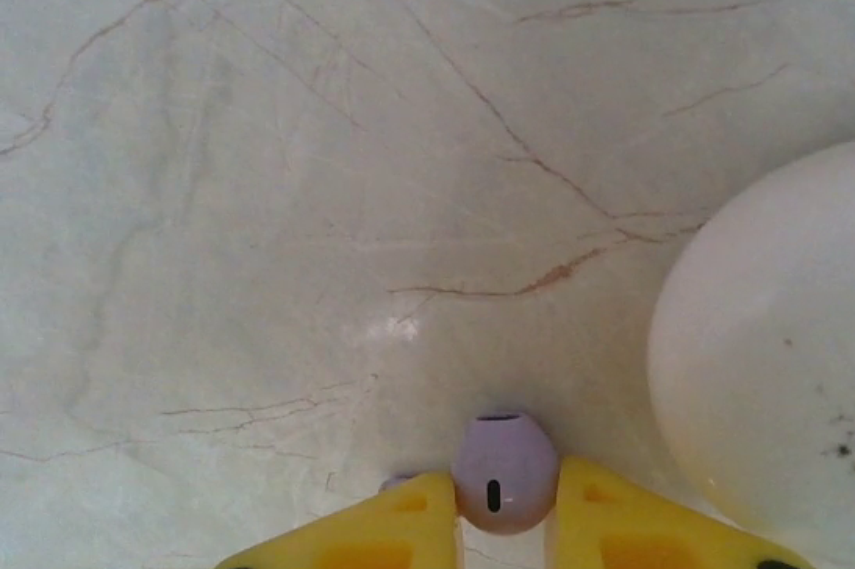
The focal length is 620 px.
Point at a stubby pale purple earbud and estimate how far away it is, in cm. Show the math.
Pixel: (502, 475)
Endpoints: (497, 415), (514, 533)
Size in the image = √((514 − 497)² + (533 − 415)²) = 119 px
Actual size ≈ 1.7 cm
Distance from the camera = focal length × actual size / size in the image = 620 × 1.7 / 119 = 8.9 cm
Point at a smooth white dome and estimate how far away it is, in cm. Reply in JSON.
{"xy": [837, 360], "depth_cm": 5.5}
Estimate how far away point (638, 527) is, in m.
0.07
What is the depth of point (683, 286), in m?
0.07
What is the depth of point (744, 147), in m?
0.07
